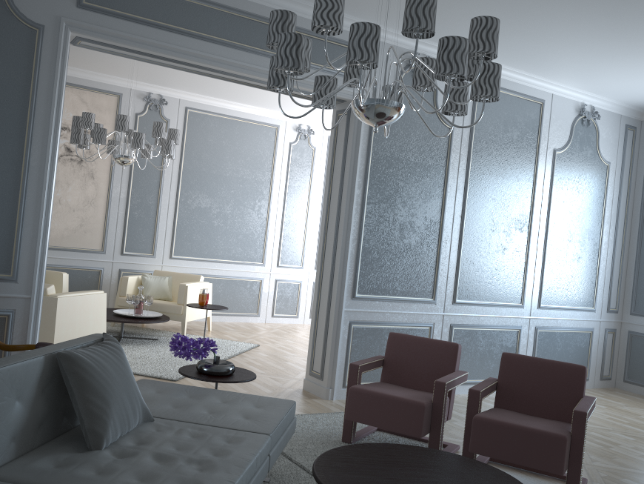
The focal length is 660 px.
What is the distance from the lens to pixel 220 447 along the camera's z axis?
7.74 ft

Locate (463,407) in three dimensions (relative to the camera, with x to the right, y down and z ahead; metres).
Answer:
(1.07, 1.25, 5.03)

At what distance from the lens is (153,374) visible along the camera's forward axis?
4.93m

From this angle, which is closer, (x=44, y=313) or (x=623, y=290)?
(x=44, y=313)

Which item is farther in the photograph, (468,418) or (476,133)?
(476,133)

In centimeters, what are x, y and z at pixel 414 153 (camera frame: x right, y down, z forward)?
(71, -69, 508)

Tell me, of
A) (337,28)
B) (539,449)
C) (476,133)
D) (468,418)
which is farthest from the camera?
(476,133)

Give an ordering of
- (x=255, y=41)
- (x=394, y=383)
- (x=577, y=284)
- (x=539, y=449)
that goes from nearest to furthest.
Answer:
(x=539, y=449) → (x=394, y=383) → (x=255, y=41) → (x=577, y=284)

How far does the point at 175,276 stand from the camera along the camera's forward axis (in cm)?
739

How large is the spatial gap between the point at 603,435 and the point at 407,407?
1.97 meters

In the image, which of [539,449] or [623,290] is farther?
[623,290]

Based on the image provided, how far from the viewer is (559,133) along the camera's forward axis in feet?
19.5

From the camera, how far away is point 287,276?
8734mm

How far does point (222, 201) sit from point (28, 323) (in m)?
4.63

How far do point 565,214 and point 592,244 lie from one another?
487mm

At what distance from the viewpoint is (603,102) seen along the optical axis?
624cm

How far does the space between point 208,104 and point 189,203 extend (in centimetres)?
124

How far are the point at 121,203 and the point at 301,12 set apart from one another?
389cm

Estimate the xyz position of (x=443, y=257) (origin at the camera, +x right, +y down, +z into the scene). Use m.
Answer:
(0.97, 0.12, 5.30)

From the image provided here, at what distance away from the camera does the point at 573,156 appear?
19.9 feet

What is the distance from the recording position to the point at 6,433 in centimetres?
199

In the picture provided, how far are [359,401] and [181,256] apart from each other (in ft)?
15.7

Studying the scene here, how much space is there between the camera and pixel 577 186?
6.13 m
